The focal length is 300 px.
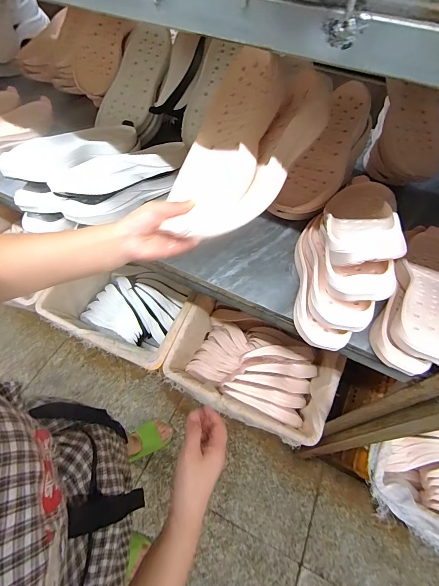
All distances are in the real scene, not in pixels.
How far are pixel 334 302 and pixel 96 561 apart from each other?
0.486 m

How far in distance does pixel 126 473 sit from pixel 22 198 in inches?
23.81

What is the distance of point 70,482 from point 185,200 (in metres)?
0.416

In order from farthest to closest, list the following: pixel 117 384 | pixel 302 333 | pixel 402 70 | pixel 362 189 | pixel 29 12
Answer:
pixel 117 384 → pixel 29 12 → pixel 362 189 → pixel 302 333 → pixel 402 70

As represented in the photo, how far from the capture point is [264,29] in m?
0.188

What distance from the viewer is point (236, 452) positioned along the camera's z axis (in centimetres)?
122.2

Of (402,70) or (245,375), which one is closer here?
(402,70)

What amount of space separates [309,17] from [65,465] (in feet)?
1.816

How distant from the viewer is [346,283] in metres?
0.359

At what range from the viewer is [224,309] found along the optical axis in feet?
3.812

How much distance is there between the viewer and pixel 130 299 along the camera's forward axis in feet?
3.866

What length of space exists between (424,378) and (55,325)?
99.4cm

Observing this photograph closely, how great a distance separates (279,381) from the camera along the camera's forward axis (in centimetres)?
96.8

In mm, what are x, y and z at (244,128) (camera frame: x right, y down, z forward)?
(33, -217, 376)

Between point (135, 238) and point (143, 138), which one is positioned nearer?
point (135, 238)

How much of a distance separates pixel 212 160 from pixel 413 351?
1.153ft

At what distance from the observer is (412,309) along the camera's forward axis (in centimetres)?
42.1

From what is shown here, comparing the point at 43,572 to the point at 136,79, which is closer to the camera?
the point at 43,572

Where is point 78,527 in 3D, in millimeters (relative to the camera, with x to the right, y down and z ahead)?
(-181, 297, 414)

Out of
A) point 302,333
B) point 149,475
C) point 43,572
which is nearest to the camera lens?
point 43,572

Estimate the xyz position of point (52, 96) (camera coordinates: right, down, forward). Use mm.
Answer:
(-493, -582, 845)

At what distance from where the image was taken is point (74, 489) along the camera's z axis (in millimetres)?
441

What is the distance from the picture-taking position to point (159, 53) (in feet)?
2.102
